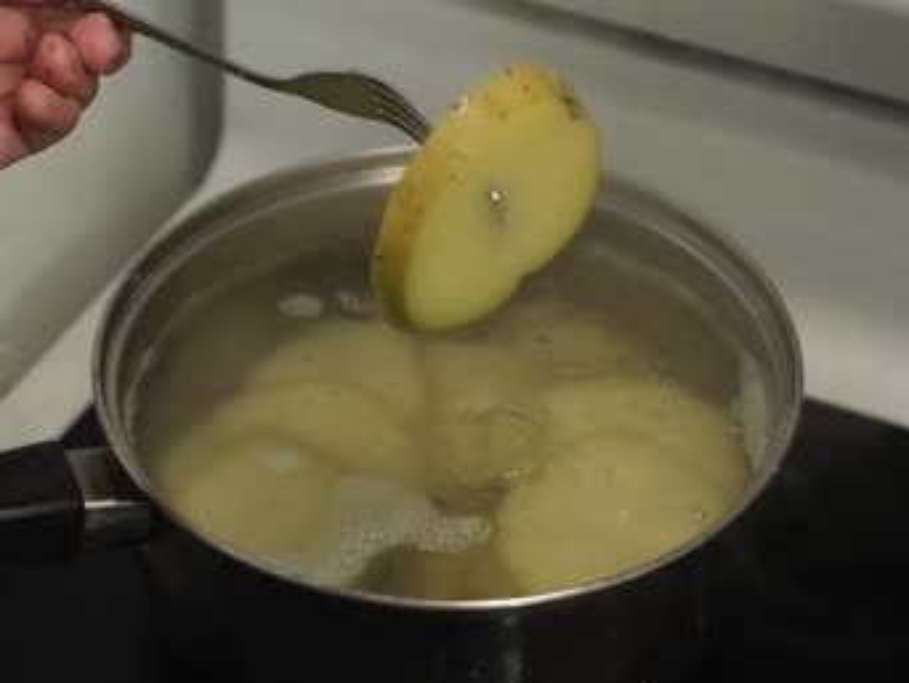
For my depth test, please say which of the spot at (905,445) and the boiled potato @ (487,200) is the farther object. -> The spot at (905,445)
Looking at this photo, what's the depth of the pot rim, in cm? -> 81.8 centimetres
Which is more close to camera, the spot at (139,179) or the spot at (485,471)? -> The spot at (485,471)
